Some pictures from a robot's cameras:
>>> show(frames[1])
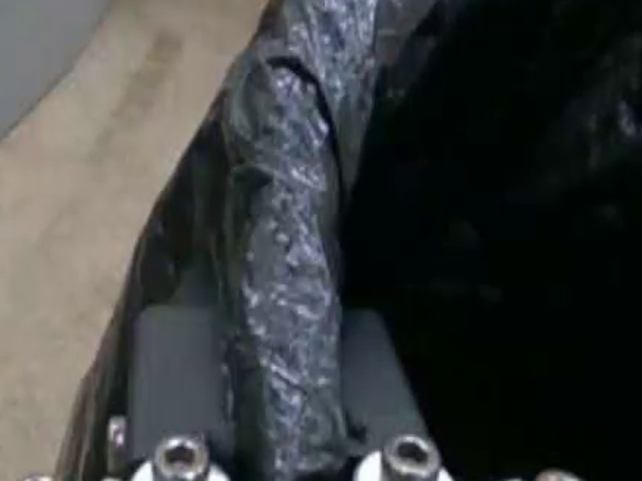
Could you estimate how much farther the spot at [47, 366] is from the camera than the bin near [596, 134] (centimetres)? 41.0
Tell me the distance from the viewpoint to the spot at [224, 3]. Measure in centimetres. 122.0
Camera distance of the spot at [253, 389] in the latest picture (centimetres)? 9.7
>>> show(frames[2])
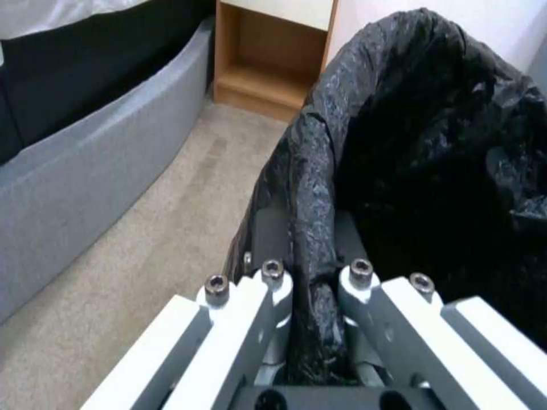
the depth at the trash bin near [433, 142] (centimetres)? 19.0
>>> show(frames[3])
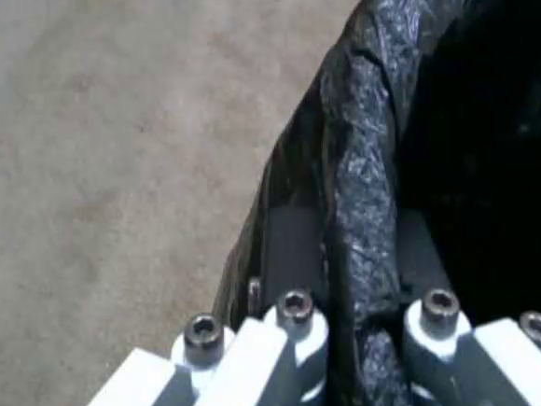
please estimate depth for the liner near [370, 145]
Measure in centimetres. 10.6
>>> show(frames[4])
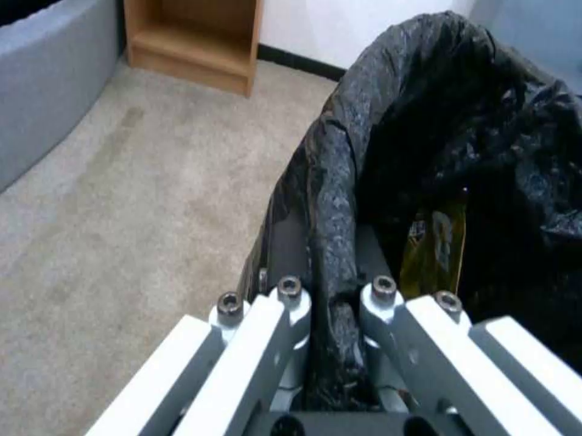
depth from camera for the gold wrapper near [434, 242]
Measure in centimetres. 21.7
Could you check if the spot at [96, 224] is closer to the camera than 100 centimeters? yes
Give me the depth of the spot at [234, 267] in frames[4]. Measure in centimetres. 57.5
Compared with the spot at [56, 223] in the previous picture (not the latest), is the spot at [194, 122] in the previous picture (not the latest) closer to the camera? no
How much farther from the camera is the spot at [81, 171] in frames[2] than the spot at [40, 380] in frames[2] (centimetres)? 9.9
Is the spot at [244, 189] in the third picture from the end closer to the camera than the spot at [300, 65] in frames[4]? yes
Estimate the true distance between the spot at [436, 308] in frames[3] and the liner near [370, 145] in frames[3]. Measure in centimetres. 3.3
